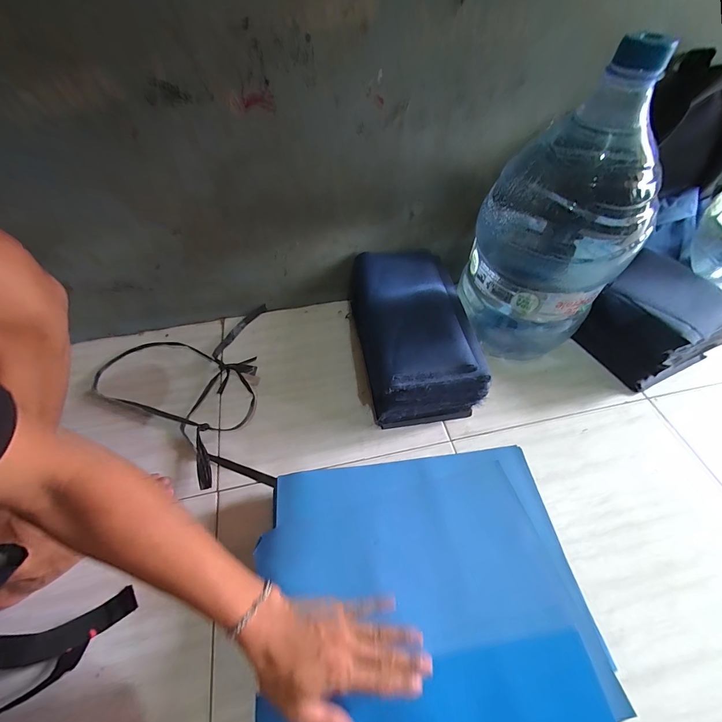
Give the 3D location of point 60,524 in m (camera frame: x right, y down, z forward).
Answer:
(-0.243, 0.132, 0.268)

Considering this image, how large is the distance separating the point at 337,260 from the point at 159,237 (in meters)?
0.330

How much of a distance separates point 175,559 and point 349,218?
58.3cm

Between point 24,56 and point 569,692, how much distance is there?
960 mm

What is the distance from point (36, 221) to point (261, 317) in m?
0.392

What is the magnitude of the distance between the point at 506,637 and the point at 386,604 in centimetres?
14.1

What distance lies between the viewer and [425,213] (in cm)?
65.2

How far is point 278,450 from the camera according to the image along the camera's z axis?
1.889 feet

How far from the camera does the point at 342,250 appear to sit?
2.261ft

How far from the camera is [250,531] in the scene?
503 mm

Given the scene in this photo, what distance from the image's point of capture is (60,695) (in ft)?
1.294

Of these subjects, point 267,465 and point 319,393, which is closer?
point 267,465

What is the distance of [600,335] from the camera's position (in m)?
0.625

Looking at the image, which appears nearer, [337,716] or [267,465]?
[337,716]

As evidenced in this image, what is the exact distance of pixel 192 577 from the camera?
0.971ft

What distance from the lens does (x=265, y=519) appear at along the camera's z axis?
20.03 inches

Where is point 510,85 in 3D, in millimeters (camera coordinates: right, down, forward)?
(231, -425, 511)

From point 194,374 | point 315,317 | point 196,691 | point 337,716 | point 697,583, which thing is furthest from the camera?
point 315,317

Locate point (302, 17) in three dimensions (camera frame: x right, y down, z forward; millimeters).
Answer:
(-67, -398, 384)

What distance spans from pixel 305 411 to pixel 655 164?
63.0 cm

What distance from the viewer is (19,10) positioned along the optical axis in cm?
36.1

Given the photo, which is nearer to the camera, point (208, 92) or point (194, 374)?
point (208, 92)

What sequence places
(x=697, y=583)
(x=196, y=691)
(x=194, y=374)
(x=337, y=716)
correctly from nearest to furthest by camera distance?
(x=337, y=716), (x=196, y=691), (x=697, y=583), (x=194, y=374)
